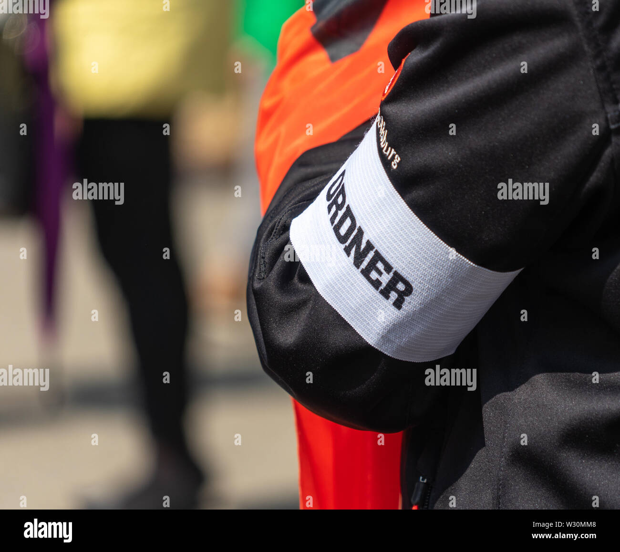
The distance from the camera to the black trousers at (142, 258) is 2.82 metres.
